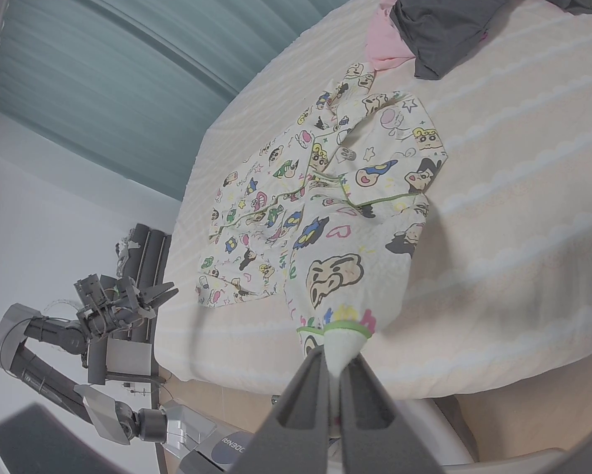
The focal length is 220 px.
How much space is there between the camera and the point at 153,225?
2.294 m

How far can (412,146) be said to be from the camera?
0.788ft

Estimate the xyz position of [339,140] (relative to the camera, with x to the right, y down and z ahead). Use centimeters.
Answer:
(6.6, -15.1, 31.7)

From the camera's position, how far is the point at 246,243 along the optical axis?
1.393 feet

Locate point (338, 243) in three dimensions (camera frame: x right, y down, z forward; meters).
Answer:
(0.028, 0.004, 0.142)

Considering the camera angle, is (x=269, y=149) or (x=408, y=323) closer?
(x=408, y=323)

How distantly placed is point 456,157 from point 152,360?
110.12 inches

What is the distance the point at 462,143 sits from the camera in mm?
196

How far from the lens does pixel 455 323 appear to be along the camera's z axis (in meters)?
0.152

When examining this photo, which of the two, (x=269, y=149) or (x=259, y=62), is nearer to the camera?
(x=269, y=149)

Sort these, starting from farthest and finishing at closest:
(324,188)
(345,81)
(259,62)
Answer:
1. (259,62)
2. (345,81)
3. (324,188)

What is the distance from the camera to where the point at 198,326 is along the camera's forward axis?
19.44 inches

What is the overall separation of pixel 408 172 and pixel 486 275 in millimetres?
141

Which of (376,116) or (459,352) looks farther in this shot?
(376,116)

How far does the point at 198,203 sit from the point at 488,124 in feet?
2.982

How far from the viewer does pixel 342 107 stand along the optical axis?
31.6cm

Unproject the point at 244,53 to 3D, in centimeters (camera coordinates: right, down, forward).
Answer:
(-39.5, -123.4, 119.1)

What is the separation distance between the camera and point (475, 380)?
13.3cm

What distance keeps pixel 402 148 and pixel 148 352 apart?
2.735m

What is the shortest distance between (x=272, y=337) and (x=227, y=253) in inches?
9.29

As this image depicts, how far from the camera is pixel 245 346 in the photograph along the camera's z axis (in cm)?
34.0

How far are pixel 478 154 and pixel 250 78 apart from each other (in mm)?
1682

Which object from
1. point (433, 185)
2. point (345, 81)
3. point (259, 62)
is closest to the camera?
point (433, 185)
